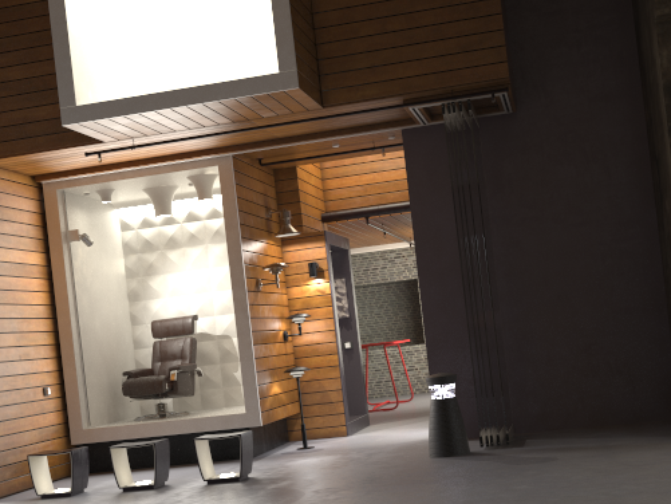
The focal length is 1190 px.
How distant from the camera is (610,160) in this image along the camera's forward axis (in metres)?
11.2

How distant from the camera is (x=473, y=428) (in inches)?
444

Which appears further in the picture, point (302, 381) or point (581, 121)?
point (302, 381)

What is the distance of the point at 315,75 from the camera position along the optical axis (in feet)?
33.4

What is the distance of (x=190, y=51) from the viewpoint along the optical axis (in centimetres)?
1138

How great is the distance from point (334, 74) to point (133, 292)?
4519 mm

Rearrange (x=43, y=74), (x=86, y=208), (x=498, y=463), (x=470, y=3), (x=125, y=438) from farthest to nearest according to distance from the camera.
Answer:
(x=86, y=208) > (x=125, y=438) > (x=43, y=74) > (x=470, y=3) > (x=498, y=463)

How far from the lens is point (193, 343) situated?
42.5ft

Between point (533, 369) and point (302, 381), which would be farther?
point (302, 381)

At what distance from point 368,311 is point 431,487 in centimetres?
1402

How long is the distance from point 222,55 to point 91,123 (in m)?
1.94

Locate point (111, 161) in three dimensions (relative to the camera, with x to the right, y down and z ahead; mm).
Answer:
(-2193, -882, 11677)

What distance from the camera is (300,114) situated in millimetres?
10451

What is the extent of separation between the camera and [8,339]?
1099cm

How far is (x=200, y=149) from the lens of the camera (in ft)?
38.0

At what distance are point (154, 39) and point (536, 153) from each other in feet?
12.4

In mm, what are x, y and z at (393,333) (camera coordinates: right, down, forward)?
(1064, 1501, 21907)

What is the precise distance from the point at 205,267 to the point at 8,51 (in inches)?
141

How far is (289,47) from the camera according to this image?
941 centimetres

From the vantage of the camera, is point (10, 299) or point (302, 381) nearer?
point (10, 299)

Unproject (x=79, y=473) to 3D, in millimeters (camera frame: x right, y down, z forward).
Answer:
(-2209, 1911, 10102)

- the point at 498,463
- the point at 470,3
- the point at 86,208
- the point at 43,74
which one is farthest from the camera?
the point at 86,208

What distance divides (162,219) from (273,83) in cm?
455
